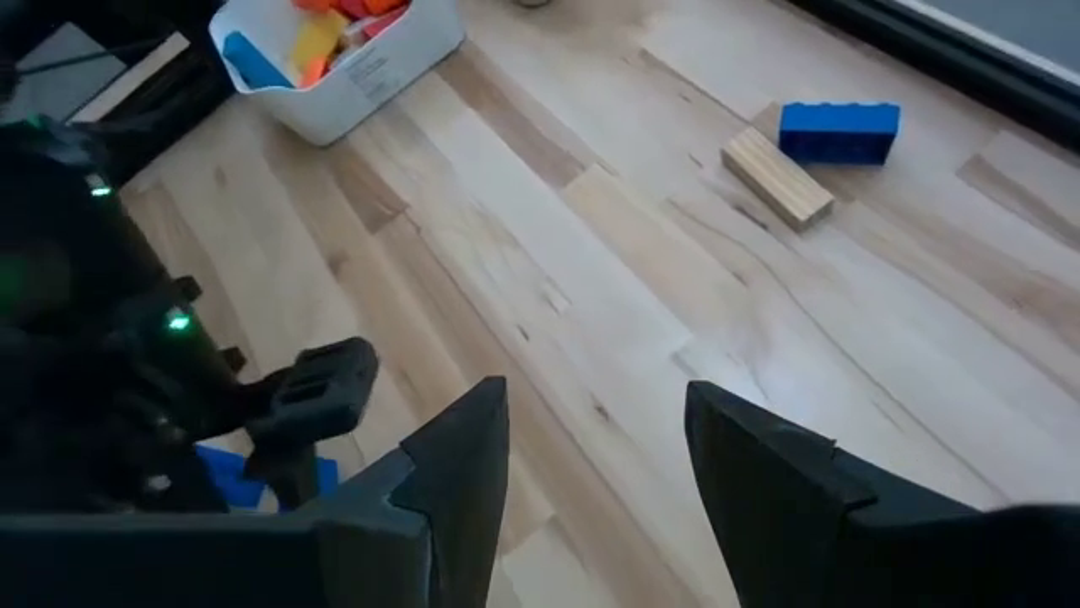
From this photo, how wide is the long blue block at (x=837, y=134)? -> 3.5 cm
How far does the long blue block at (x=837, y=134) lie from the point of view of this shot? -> 32.2 cm
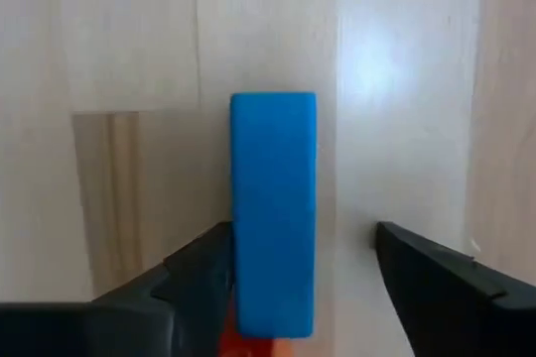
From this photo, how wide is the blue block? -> 2.3 cm
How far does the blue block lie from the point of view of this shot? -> 8.8 cm
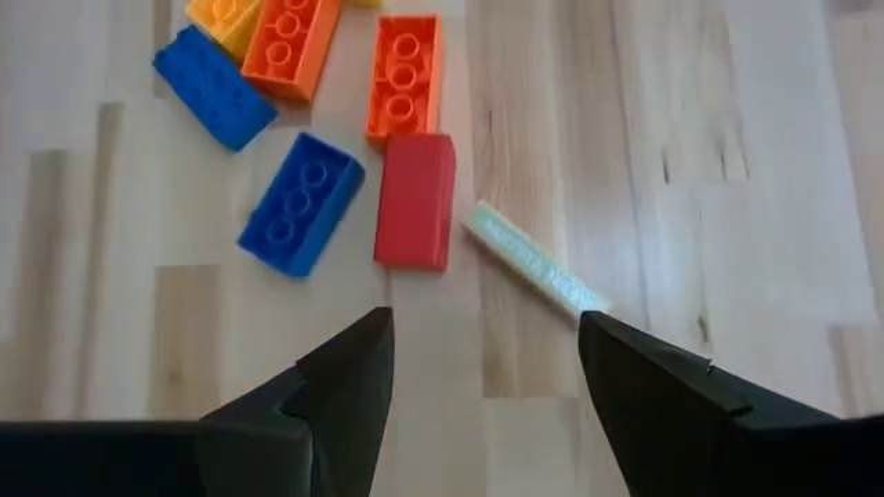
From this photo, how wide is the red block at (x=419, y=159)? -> 3.1 cm
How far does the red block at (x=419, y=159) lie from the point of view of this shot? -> 20.2 cm
